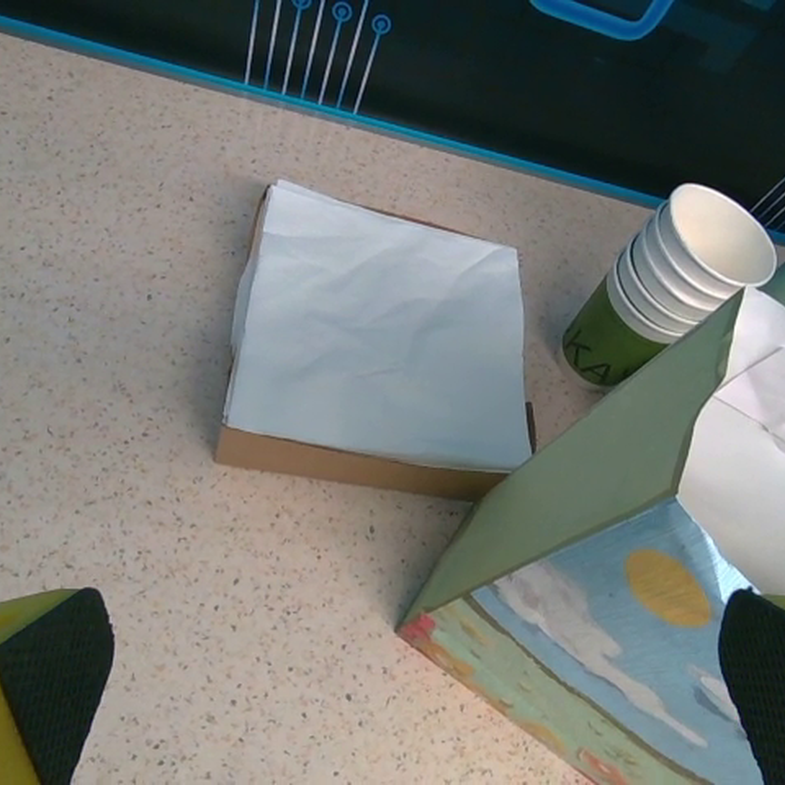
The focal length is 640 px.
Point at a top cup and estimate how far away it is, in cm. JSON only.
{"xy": [713, 241], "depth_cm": 46.3}
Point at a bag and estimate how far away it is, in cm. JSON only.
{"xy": [761, 465], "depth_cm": 30.6}
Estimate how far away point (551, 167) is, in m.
0.717
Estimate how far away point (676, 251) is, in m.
0.420
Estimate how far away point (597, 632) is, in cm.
24.7
